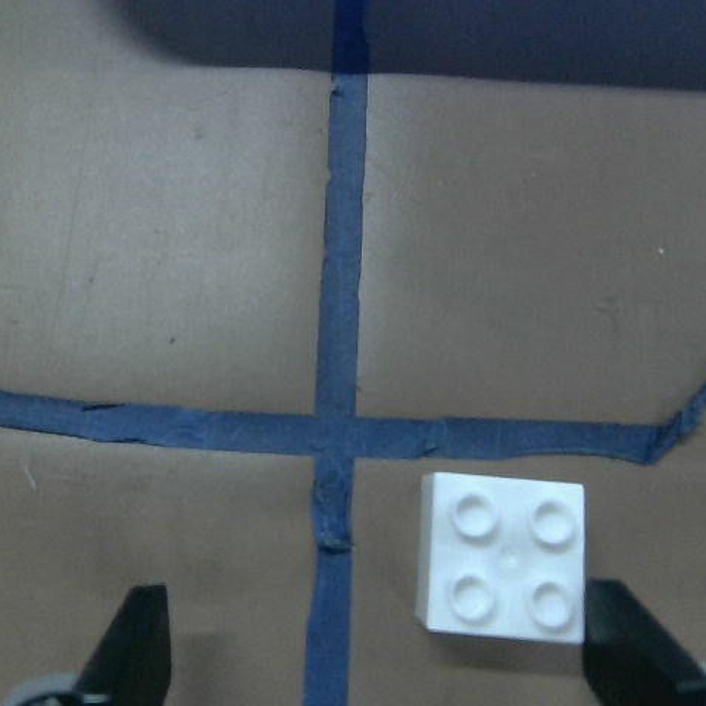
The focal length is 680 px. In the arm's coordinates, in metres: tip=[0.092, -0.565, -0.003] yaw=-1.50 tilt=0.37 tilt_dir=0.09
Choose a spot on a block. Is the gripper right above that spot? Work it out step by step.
Block: pixel (500, 569)
Where the gripper would land: (374, 603)
Offset right in the picture: about 0.026 m
Offset up in the picture: about 0.008 m
Picture right, in the arm's axes = (cos(yaw), sin(yaw)) = (cos(-1.50), sin(-1.50)) = (0.071, -0.997)
Picture up, in the arm's axes = (-sin(yaw), cos(yaw)) = (0.997, 0.071)
Move = offset right * picture right + offset up * picture up = 0.026 * (0.071, -0.997) + 0.008 * (0.997, 0.071) = (0.010, -0.025) m
New position = tip + move = (0.092, -0.565) + (0.010, -0.025) = (0.102, -0.590) m
Length of the move = sqrt(0.010^2 + (-0.025)^2) = 0.027 m
Lined up (within 0.02 m)? 0.027 >= 0.02, so no
